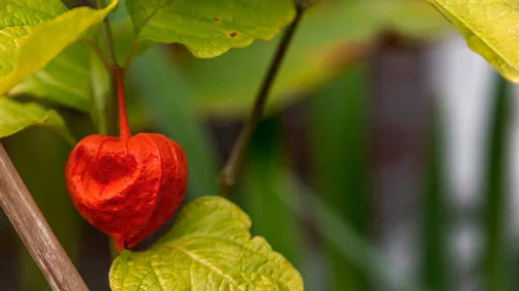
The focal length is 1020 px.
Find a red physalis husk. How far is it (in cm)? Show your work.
Pixel: (127, 180)
Edge pixels: (115, 70), (137, 242)
Size in the image = √((137 - 115)² + (242 - 70)²) = 173 px
Physical size ≈ 7.1 cm
Distance = focal length × physical size / size in the image = 1020 × 7.1 / 173 = 41.9 cm
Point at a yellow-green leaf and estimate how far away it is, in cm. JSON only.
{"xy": [220, 285], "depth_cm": 40.4}
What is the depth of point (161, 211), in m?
0.42
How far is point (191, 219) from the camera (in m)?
0.45
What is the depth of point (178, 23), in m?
0.42
